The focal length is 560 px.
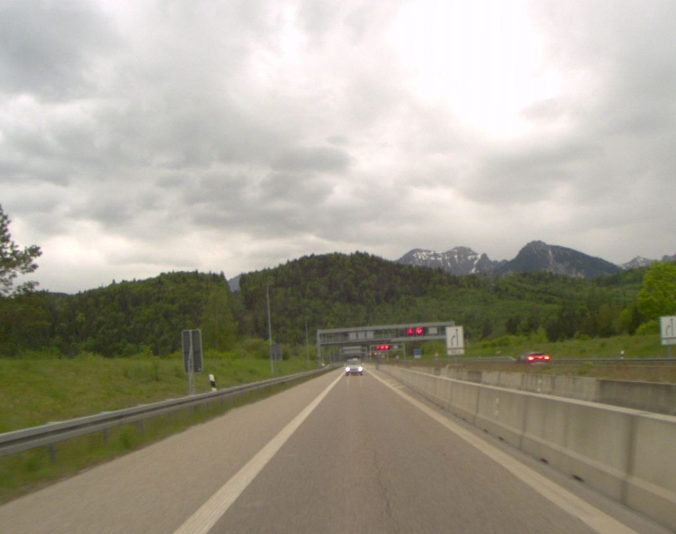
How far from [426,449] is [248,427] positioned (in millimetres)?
6105

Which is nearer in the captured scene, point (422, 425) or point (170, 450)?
point (170, 450)

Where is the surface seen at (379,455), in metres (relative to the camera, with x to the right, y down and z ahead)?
(0.73, 3.26, 9.28)

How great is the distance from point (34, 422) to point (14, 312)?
13.8 m

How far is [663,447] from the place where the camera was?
183 inches

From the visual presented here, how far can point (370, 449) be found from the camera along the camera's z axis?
390 inches

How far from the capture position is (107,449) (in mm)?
10594

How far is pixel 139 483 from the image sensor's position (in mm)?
7782

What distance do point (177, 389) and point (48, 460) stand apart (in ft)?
63.7

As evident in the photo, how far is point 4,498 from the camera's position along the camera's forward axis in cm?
692

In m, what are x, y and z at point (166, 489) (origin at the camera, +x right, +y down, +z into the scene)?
(-2.31, 3.02, 7.23)

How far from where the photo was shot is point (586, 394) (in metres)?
15.3

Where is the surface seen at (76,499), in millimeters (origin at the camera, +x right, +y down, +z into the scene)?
(-3356, 2997, 6884)

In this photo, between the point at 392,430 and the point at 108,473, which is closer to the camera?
the point at 108,473

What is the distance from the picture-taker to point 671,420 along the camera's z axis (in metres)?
10.9

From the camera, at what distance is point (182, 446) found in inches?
445

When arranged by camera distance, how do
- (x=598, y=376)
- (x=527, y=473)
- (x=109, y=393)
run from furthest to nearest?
(x=109, y=393), (x=598, y=376), (x=527, y=473)

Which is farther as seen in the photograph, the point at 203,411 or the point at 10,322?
the point at 10,322

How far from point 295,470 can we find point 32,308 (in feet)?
75.1

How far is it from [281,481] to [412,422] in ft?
23.6

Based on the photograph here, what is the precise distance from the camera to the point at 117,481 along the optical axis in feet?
26.2

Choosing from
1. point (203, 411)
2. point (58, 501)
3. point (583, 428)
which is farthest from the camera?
point (203, 411)

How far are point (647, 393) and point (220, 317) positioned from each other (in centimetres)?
7092
